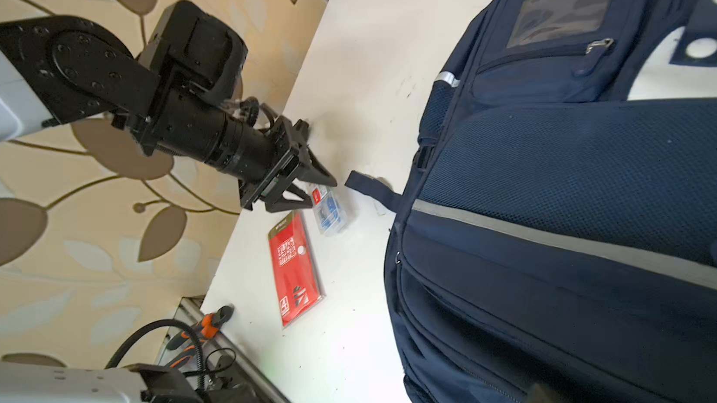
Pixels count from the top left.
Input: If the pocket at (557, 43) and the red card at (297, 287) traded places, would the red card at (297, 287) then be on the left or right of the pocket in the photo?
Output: Right
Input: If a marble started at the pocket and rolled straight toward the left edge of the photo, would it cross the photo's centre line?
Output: Yes
